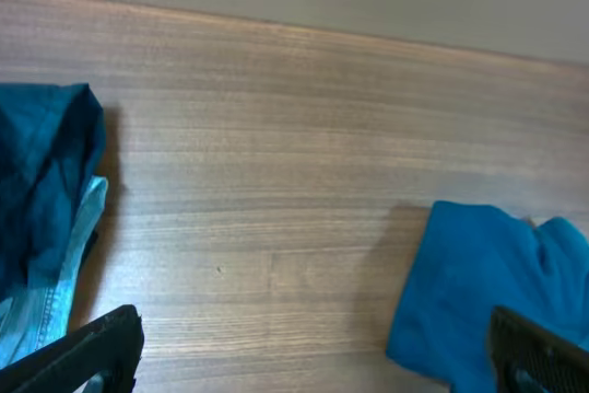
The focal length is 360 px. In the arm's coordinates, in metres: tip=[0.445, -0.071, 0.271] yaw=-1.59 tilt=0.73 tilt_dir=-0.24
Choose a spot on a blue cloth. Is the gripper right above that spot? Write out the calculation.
Blue cloth: at (492, 262)
Where the gripper would land: (261, 297)
Error right in the picture ≈ 0.244 m
Error up in the picture ≈ 0.039 m
Picture right, in the arm's axes = (cos(yaw), sin(yaw)) = (cos(-1.59), sin(-1.59)) = (-0.019, -1.000)
Picture up, in the arm's axes = (-sin(yaw), cos(yaw)) = (1.000, -0.019)
Move = error right × picture right + error up × picture up = 0.244 × (-0.019, -1.000) + 0.039 × (1.000, -0.019) = (0.034, -0.245) m
Target = tip + move = (0.445, -0.071) + (0.034, -0.245) = (0.479, -0.316) m
Length of the move = √(0.034² + (-0.245)²) = 0.247 m
Lined up (within 0.02 m)? 0.247 ≥ 0.02, so no
